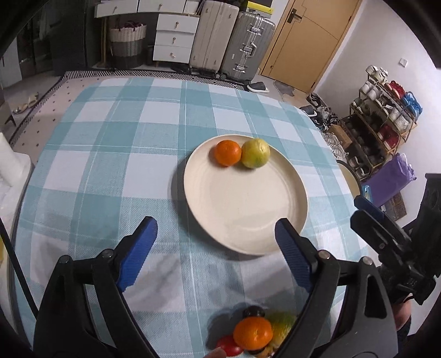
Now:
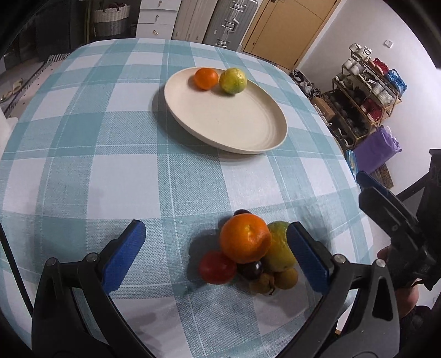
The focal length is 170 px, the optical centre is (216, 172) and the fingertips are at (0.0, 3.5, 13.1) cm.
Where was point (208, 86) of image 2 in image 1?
[230, 164]
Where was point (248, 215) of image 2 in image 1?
[257, 320]
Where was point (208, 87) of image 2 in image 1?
[229, 164]
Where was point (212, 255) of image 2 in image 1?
[226, 339]
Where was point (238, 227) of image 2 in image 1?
[247, 331]
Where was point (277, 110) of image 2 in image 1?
[299, 185]
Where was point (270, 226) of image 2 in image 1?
[275, 321]
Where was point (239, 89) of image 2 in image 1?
[261, 164]
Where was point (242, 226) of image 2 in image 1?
[251, 331]
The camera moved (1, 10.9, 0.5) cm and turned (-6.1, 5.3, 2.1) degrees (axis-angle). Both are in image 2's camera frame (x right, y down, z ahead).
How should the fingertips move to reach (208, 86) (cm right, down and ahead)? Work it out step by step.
Same point in image 1: (230, 164)
Lens distortion: too large to triangulate
Depth ≈ 27.7 cm
Right of the camera ≈ -1.3 cm
Down from the camera ≈ -15.5 cm
Offset = (right, down, depth) − fingertips = (-1.3, -15.5, 27.7) − (0.0, 3.5, 13.1) = (-1.3, -19.0, 14.6) cm
If I closed now, would that point be between the fingertips? no
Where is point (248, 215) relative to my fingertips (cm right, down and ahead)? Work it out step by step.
Same point in image 1: (257, 320)
Lens distortion: too large to triangulate
Depth ≈ 14.5 cm
Right of the camera ≈ 2.9 cm
Down from the camera ≈ 3.8 cm
Offset = (right, down, depth) − fingertips = (2.9, 3.8, 14.5) − (0.0, 3.5, 13.1) = (2.9, 0.3, 1.4) cm
If I closed now, would that point be between the fingertips? maybe
